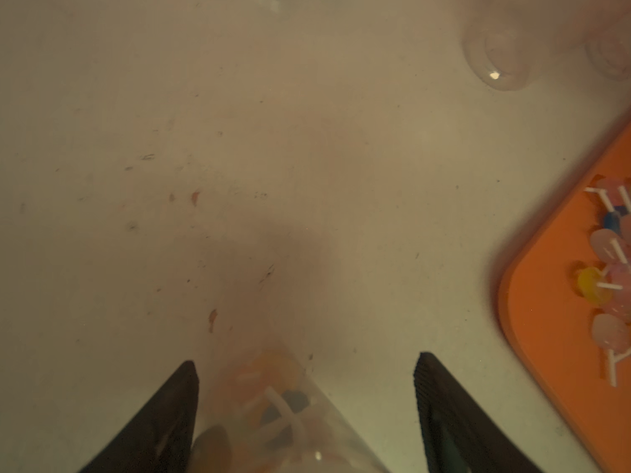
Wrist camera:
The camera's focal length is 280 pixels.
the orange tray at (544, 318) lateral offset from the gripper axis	right by 161 mm
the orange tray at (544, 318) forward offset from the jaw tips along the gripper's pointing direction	72 mm
